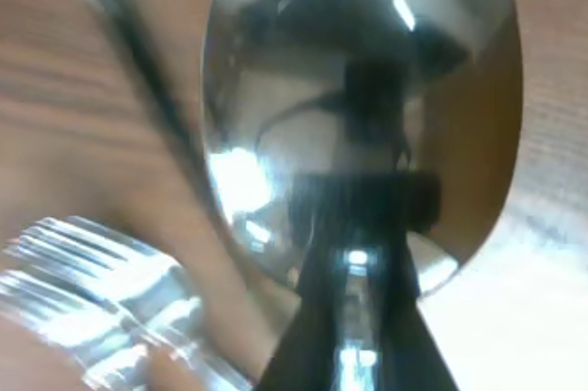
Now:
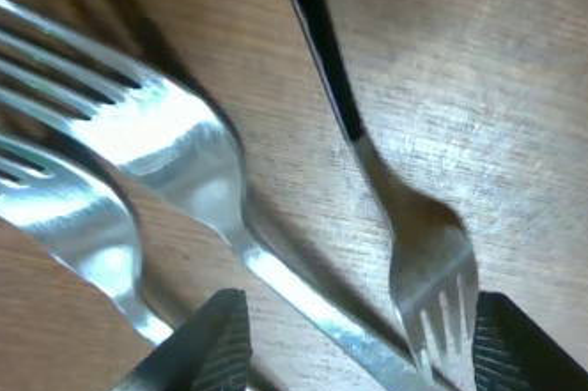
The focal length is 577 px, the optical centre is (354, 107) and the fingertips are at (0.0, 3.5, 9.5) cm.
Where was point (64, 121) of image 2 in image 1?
[89, 280]
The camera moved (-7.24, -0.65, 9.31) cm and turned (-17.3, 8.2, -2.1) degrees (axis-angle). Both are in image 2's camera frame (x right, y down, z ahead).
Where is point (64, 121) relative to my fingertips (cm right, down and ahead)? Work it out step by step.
Same point in image 1: (89, 280)
Lens distortion: small
Corrected for the turn = (89, 280) rotated by (17.3, -8.2, 2.1) degrees = (-8, 95)
Parallax in x = -8 - 64 = -72 px
Pixels from centre = -8 - 354 = -362 px
Depth = (focal length · move right - pixels from centre · move ahead) / parallax = (577 · (-7.24) - (-362) · 9.31) / (-72) = (-4177.48 - (-3370.22)) / (-72) = -807.26 / (-72) = 11.2 cm
Right of the camera = (x - centre x) · depth / focal length = (64 - 354) · 11.2 / 577 = -5.6 cm
Down from the camera = (y - centre y) · depth / focal length = (121 - 107) · 11.2 / 577 = 0.3 cm
From the fingertips = (right, down, depth) - fingertips = (-5.6, 0.3, 11.2) - (0.0, 3.5, 9.5) = (-5.6, -3.2, 1.7) cm
Between the fingers? no
